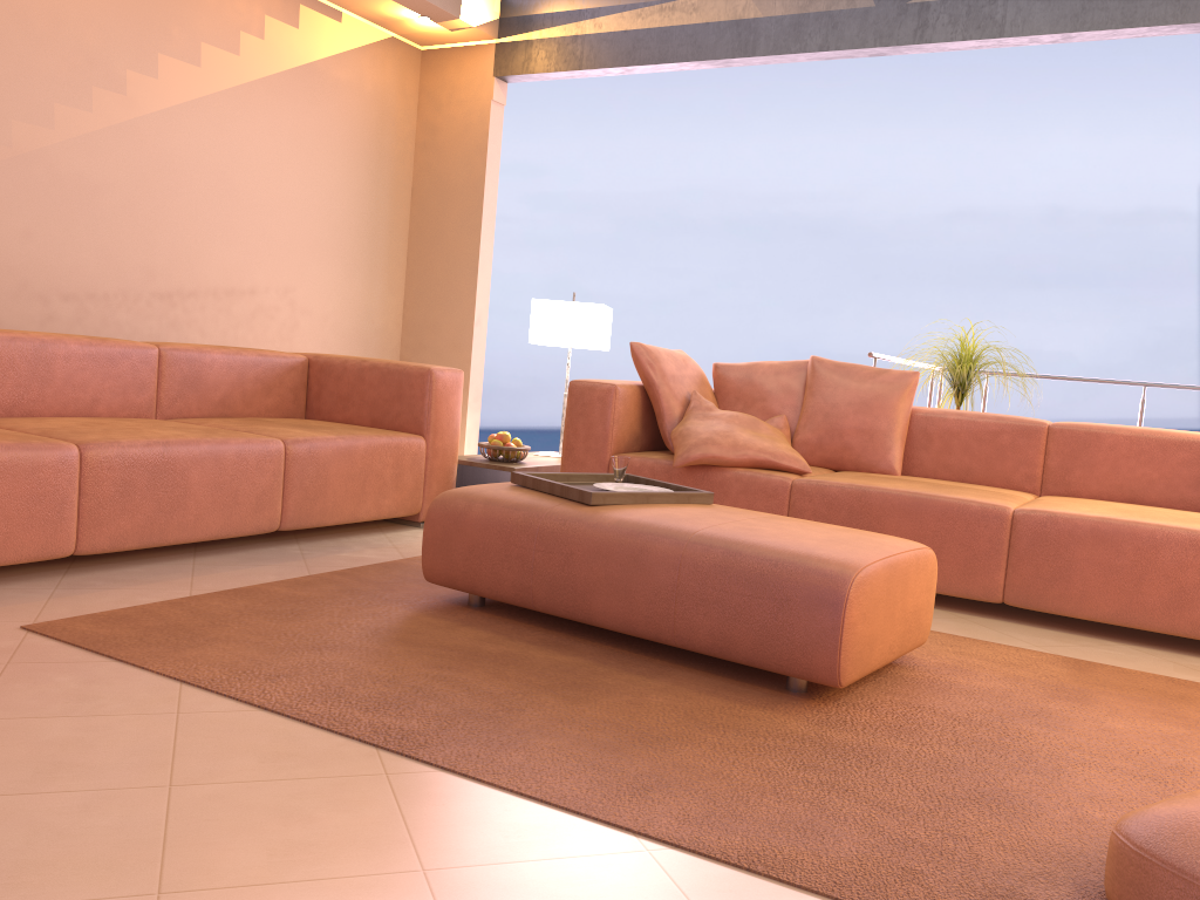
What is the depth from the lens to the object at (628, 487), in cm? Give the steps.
Edges: (593, 485), (673, 489)
Physical size parallel to the image plane ≈ 23.5 cm
Size in the image = √((673 - 593)² + (489 - 485)²) = 80 px
Focal length ≈ 1040 px
Distance = focal length × physical size / size in the image = 1040 × 23.5 / 80 = 305.5 cm
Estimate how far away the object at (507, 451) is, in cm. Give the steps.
Edges: (478, 450), (528, 455)
Physical size parallel to the image plane ≈ 22.3 cm
Size in the image = √((528 - 478)² + (455 - 450)²) = 50 px
Distance = focal length × physical size / size in the image = 1040 × 22.3 / 50 = 463.8 cm
